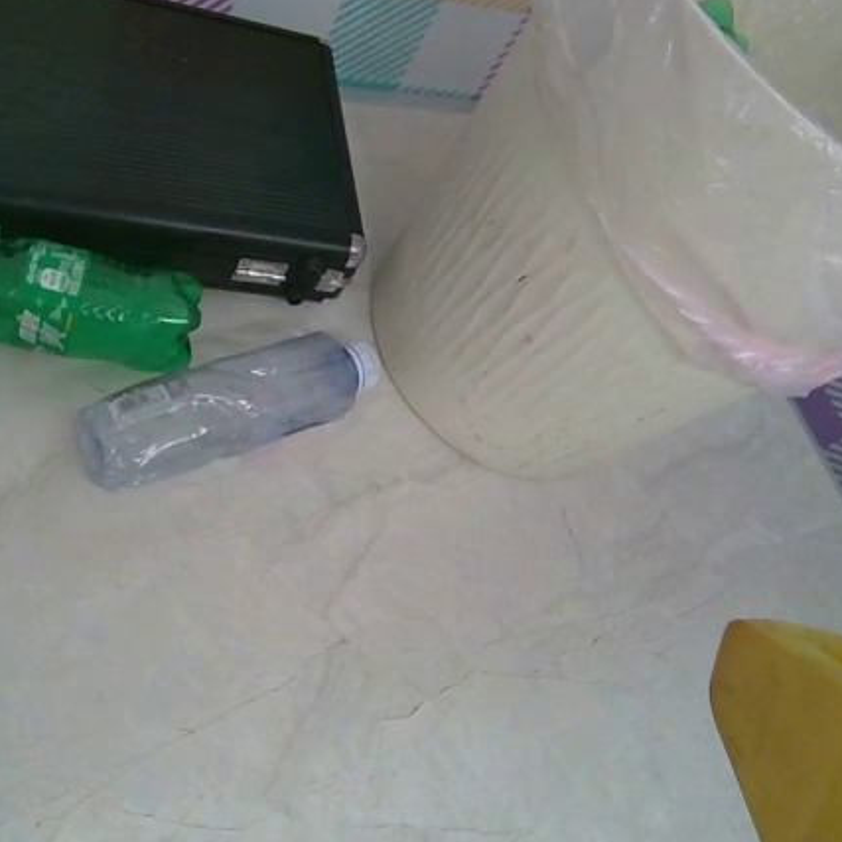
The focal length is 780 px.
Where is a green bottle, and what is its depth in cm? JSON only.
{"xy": [34, 292], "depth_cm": 40.0}
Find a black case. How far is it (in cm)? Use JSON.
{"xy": [34, 103], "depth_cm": 44.9}
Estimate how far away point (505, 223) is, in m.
0.392
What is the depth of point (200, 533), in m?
0.429
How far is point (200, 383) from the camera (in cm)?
41.5
